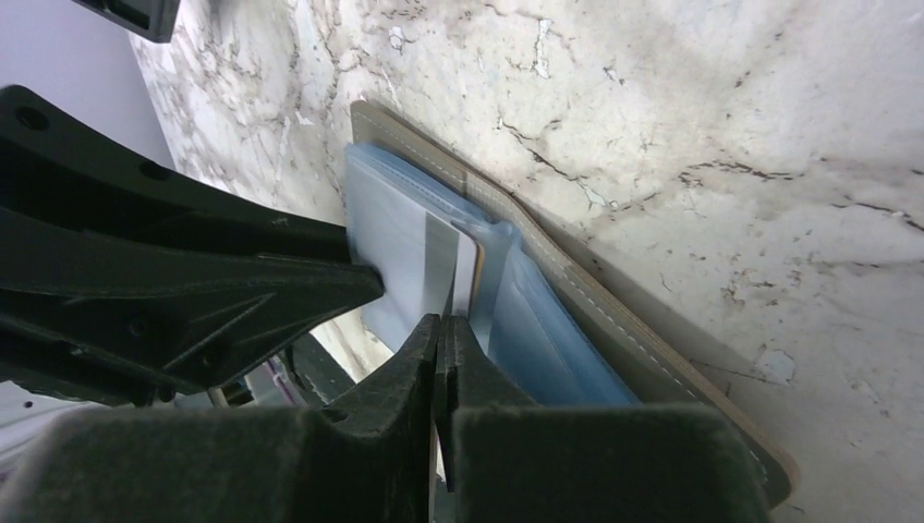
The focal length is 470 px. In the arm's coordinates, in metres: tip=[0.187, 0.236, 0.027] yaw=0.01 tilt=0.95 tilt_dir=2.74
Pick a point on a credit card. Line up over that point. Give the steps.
Credit card: pixel (465, 278)
Going straight down, the gripper lands at: (484, 303)
Gap right in the picture ~ 0.006 m (as if seen from straight overhead; perspective puts the point's pixel left of the landing spot)
Gap up in the picture ~ 0.018 m
Picture right, in the arm's axes = (cos(yaw), sin(yaw)) = (cos(0.01), sin(0.01)) = (1.000, 0.010)
Picture up, in the arm's axes = (-sin(yaw), cos(yaw)) = (-0.010, 1.000)
Move = gap right * picture right + gap up * picture up = 0.006 * (1.000, 0.010) + 0.018 * (-0.010, 1.000) = (0.006, 0.018) m
Target = tip + move = (0.187, 0.236) + (0.006, 0.018) = (0.193, 0.254) m
Distance to move = sqrt(0.006**2 + 0.018**2) = 0.019 m
Lined up to begin with (within 0.02 m)? 0.019 < 0.02, so yes
